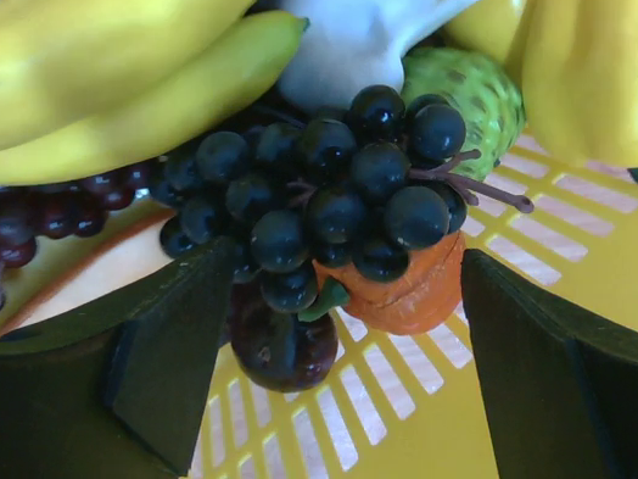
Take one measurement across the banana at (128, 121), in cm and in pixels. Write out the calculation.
True size ≈ 11.0 cm
Edge pixels: (1, 184), (300, 38)
Size in the image = √((300 − 1)² + (184 − 38)²) = 333 px
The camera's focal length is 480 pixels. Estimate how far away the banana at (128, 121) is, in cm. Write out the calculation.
Distance = focal length × true size ÷ size in the image = 480 × 11.0 ÷ 333 = 15.9 cm
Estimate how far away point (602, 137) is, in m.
0.175
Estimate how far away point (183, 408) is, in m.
0.106
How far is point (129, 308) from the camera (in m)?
0.086
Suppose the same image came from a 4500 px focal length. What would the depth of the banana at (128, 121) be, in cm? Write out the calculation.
Distance = focal length × true size ÷ size in the image = 4500 × 11.0 ÷ 333 = 148.6 cm
